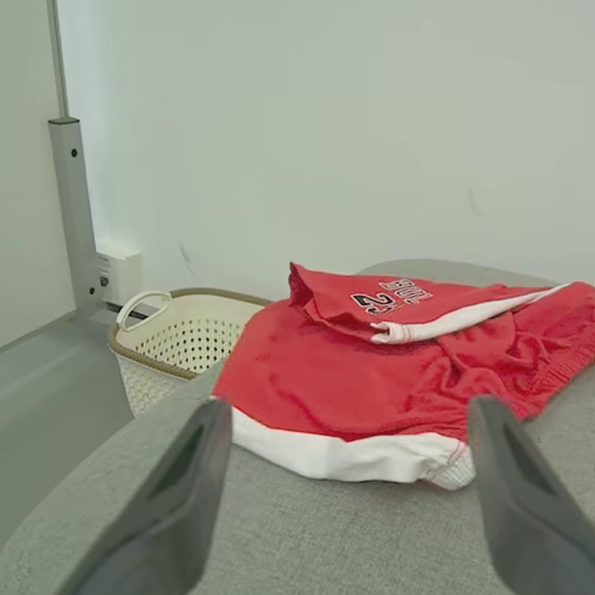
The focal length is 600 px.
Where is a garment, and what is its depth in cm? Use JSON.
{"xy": [361, 364], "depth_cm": 33.8}
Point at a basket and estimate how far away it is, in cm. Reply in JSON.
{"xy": [189, 348], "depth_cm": 90.6}
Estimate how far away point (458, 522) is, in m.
0.264
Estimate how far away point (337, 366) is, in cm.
34.3
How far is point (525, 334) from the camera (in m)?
0.371
